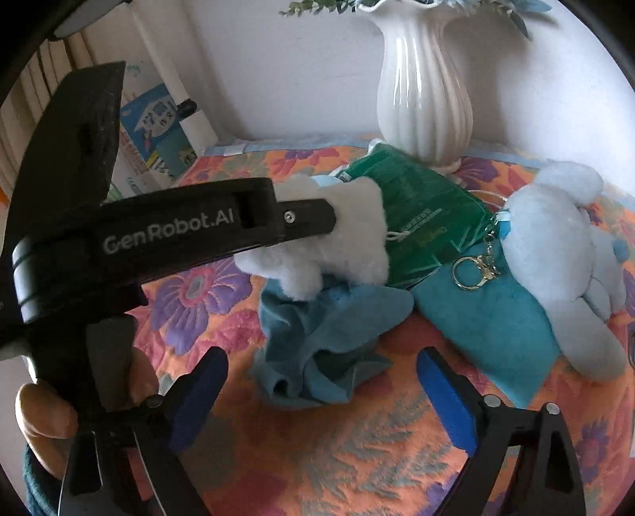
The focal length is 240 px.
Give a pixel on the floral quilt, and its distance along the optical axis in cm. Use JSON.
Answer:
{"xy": [357, 457], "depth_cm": 9.8}

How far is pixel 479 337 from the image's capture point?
0.363 feet

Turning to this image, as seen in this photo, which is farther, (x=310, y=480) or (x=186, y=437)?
(x=310, y=480)

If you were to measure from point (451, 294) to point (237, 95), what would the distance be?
438mm

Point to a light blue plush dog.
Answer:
(564,254)

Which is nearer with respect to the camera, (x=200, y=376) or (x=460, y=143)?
(x=200, y=376)

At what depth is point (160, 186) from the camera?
0.37m

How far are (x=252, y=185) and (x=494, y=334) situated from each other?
14.1 centimetres

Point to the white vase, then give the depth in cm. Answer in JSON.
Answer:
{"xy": [425, 91], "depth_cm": 14.0}

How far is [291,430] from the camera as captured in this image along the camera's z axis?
114 millimetres

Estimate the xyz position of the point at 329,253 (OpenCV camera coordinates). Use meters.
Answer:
(0.005, -0.014, 0.127)

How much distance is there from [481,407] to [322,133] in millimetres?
380

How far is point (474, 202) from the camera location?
14.2 cm

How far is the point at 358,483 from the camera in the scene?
89 millimetres

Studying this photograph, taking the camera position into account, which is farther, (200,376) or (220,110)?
(220,110)

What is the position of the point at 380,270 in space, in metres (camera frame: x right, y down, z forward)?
(0.034, -0.006, 0.137)

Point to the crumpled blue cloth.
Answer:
(326, 337)

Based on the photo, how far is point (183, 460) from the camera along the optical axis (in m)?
0.11

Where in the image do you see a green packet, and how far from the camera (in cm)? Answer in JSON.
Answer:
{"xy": [413, 214], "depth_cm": 15.5}

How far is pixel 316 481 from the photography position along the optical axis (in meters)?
0.09

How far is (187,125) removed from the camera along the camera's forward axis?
31.0cm

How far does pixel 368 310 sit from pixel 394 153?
15.1 cm
